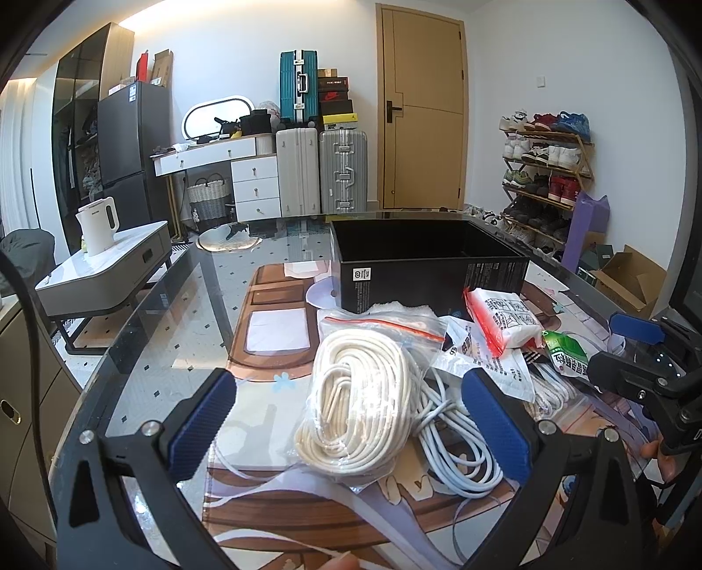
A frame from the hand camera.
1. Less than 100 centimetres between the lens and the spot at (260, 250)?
Yep.
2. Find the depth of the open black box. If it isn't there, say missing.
19.9 centimetres.
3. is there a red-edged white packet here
Yep.
